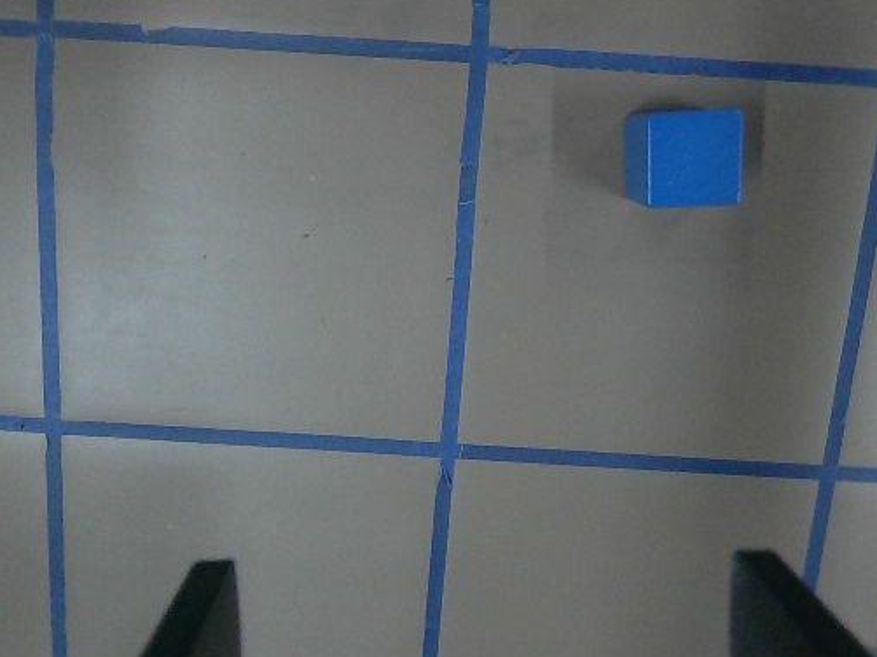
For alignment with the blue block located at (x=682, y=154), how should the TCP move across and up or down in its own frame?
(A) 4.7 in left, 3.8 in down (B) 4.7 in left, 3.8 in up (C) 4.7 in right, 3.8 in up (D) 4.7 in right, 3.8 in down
(C) 4.7 in right, 3.8 in up
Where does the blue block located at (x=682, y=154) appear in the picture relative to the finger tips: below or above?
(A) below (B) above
(B) above
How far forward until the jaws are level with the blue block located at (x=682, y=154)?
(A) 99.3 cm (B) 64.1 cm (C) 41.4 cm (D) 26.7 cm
(D) 26.7 cm
